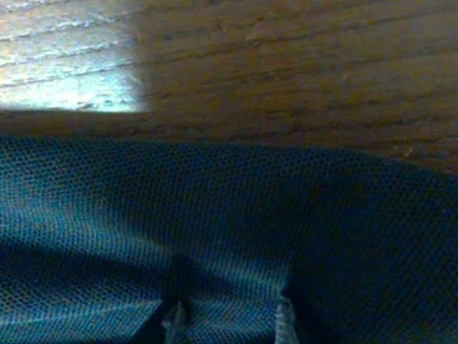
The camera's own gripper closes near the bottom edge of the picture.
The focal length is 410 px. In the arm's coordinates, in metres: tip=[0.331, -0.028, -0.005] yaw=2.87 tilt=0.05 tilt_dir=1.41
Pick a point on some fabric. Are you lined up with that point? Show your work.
Fabric: at (29, 244)
Where the gripper would land: (230, 326)
Offset right in the picture ≈ -0.044 m
Offset up in the picture ≈ 0.021 m
Picture right, in the arm's axes = (cos(yaw), sin(yaw)) = (cos(2.87), sin(2.87)) = (-0.963, 0.268)
Picture up, in the arm's axes = (-sin(yaw), cos(yaw)) = (-0.268, -0.963)
Move = offset right × picture right + offset up × picture up = -0.044 × (-0.963, 0.268) + 0.021 × (-0.268, -0.963) = (0.037, -0.032) m
Target = tip + move = (0.331, -0.028) + (0.037, -0.032) = (0.368, -0.060) m
Distance to move = √(0.037² + (-0.032)²) = 0.049 m
Lined up (within 0.02 m)? 0.049 ≥ 0.02, so no
